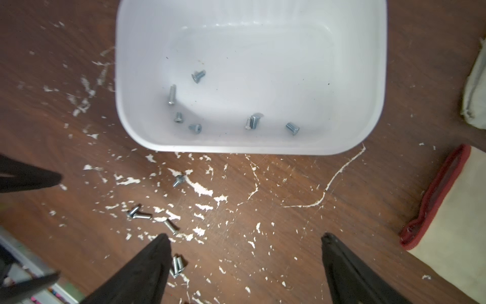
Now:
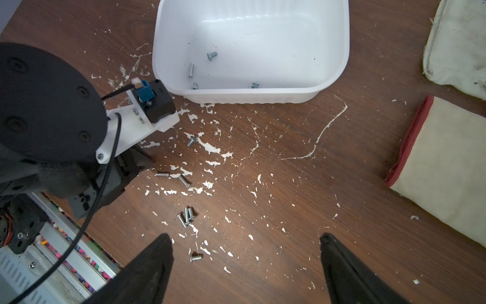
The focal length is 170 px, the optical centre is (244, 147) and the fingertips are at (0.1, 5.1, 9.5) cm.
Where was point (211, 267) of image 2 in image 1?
out of view
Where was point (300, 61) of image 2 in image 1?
[312, 89]
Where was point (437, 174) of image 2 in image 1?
[462, 240]
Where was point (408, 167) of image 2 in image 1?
[431, 231]
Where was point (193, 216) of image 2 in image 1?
[183, 265]
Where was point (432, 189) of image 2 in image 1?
[453, 257]
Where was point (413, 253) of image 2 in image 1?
out of view
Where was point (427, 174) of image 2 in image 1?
[451, 241]
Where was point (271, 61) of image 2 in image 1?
[274, 87]
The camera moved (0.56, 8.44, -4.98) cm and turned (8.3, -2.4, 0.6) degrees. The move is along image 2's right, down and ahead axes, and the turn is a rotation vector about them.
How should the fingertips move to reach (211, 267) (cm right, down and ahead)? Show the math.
In image 1: out of view, so can't triangulate
Estimated depth ≈ 24.8 cm
Right of the camera ≈ -4.8 cm
Down from the camera ≈ 16.3 cm
Offset = (right, down, depth) − fingertips = (-4.8, 16.3, 24.8) − (0.1, 5.1, 9.5) = (-4.9, 11.2, 15.3) cm
Between the fingers? no
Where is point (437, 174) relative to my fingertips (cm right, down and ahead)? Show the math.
In image 1: (462, 240)
Lens distortion: small
Without the rotation = (462, 240) rotated by (-8.3, 2.4, -0.6) degrees = (507, 280)
Shift in y = 280 − 174 = 106 px
Pixels from centre = 280 − 147 = 133 px
Depth = (focal length × move down − pixels from centre × move ahead) / shift = (170 × 8.44 − 133 × (-4.98)) / 106 = (1434.8 − (-662.34)) / 106 = 2097.14 / 106 = 19.8 cm
Right of the camera ≈ 22.5 cm
Down from the camera ≈ 2.9 cm
Offset = (right, down, depth) − fingertips = (22.5, 2.9, 19.8) − (0.1, 5.1, 9.5) = (22.4, -2.2, 10.3) cm
Between the fingers? no
